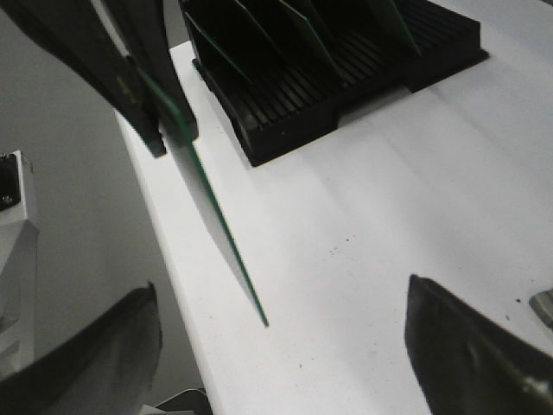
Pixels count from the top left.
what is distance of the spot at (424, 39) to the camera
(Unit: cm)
42.1 centimeters.
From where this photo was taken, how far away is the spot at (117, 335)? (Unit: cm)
8.9 centimeters.
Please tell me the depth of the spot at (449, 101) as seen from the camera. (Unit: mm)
413 millimeters.
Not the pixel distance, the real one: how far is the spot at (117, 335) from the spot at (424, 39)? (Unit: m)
0.420 meters.
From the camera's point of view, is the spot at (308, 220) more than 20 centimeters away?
Yes.
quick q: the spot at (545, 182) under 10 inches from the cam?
No.
